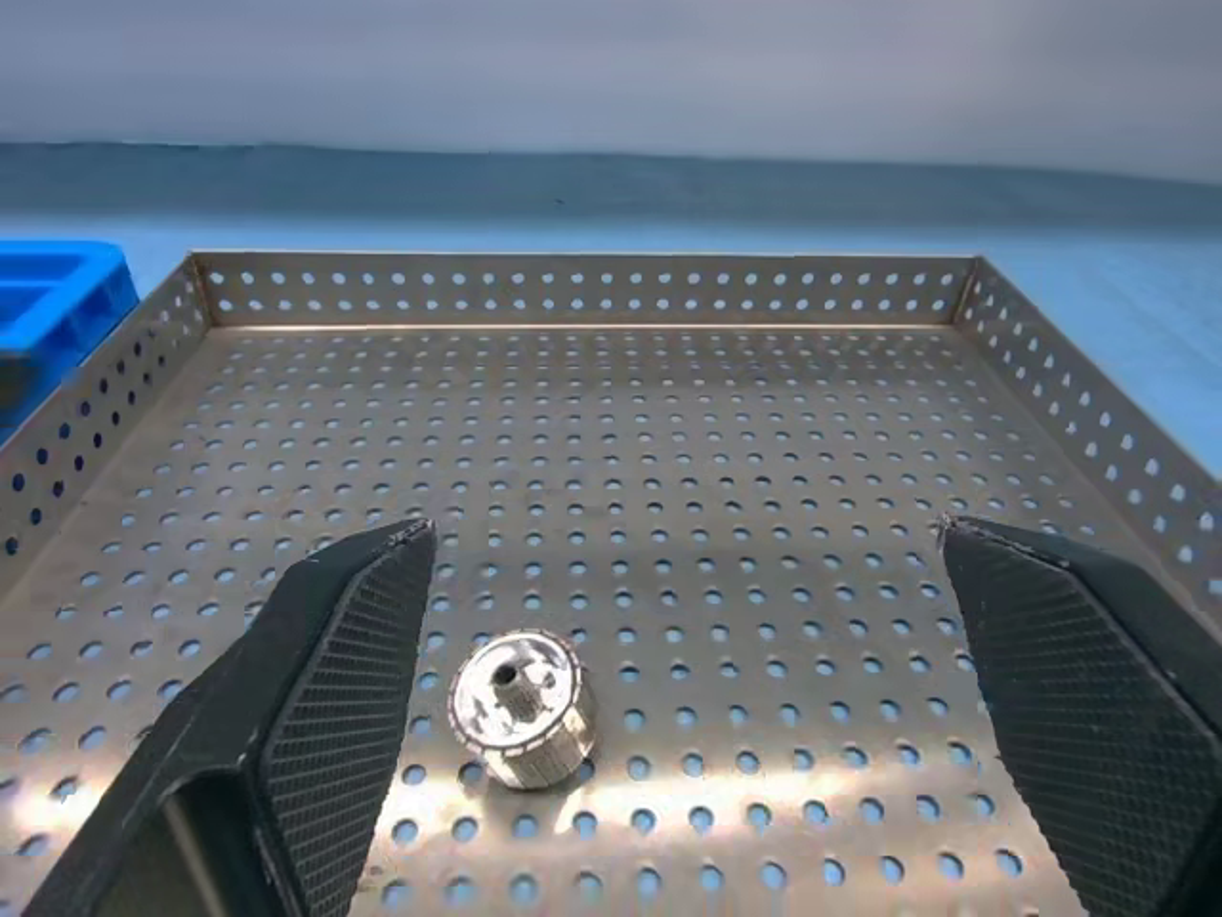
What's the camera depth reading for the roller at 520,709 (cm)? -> 19.0 cm
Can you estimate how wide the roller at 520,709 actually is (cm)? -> 3.4 cm
